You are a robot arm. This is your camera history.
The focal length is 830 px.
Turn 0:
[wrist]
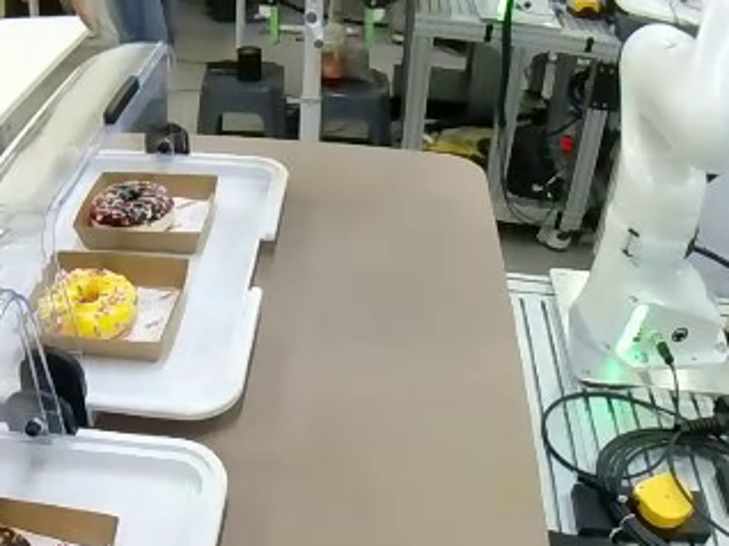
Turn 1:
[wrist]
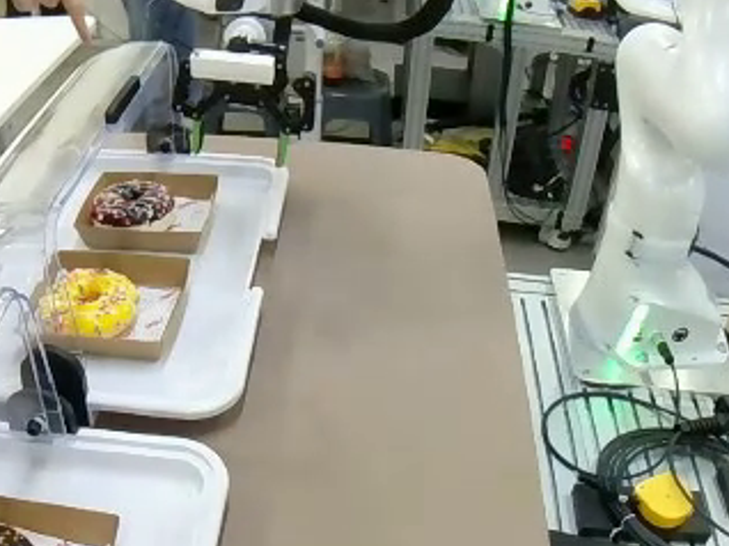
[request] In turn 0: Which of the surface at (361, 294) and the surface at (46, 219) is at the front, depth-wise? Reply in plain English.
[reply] It's the surface at (46, 219).
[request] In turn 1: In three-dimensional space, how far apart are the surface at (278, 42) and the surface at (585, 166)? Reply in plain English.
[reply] Close to 71.8 inches.
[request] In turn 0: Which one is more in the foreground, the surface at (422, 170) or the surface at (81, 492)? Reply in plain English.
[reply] The surface at (81, 492) is nearer.
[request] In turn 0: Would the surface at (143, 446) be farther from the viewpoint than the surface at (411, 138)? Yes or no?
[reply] no
